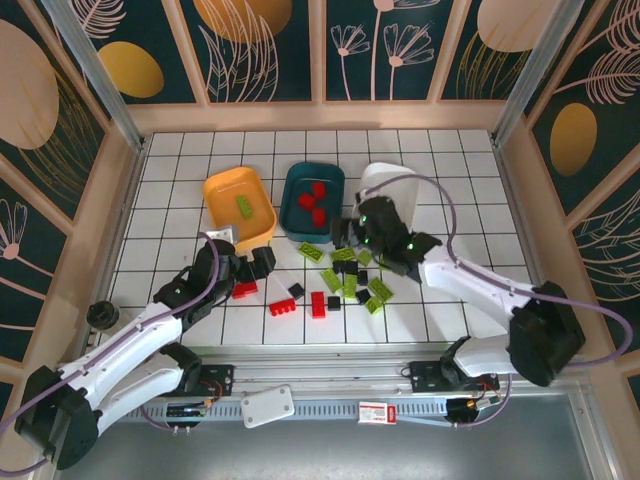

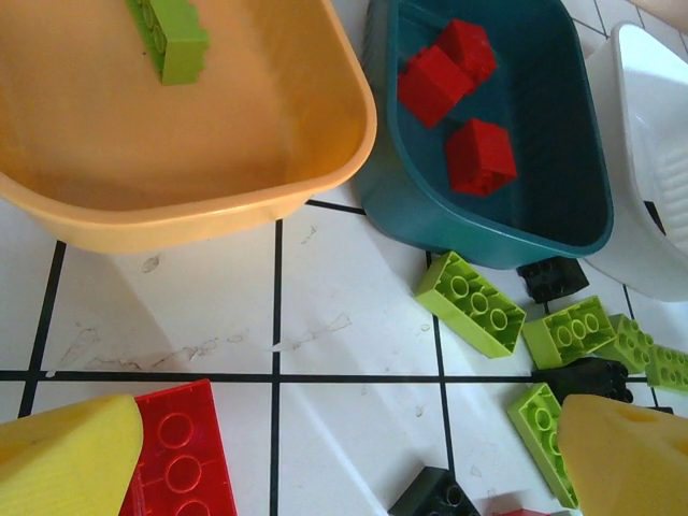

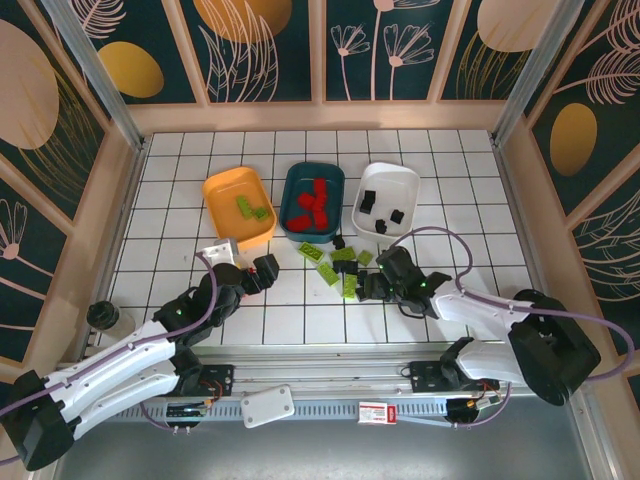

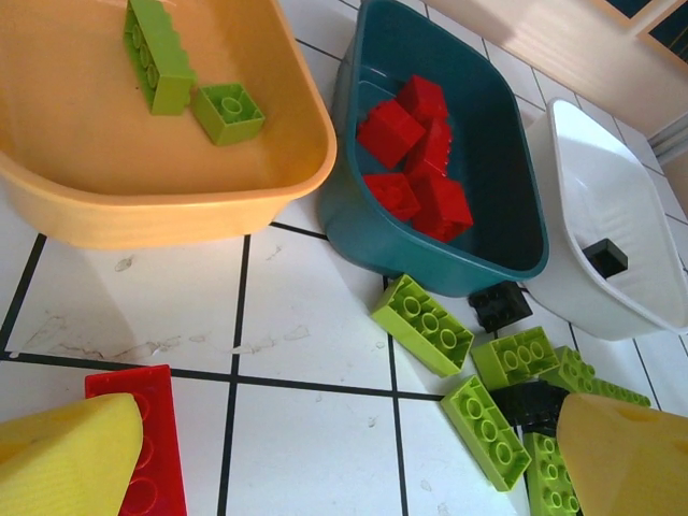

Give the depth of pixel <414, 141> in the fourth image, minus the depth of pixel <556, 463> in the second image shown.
8 cm
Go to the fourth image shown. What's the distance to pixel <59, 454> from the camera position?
7 cm
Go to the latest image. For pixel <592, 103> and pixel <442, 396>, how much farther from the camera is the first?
43 cm
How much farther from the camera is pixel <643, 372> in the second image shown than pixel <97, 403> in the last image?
24 cm
